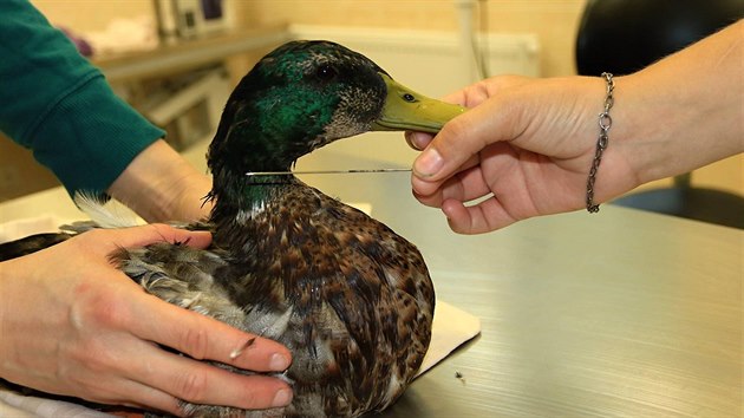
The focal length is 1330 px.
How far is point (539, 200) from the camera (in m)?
0.693
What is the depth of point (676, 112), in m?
0.603
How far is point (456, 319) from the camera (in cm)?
71.2
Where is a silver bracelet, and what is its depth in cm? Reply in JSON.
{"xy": [600, 142], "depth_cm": 61.9}
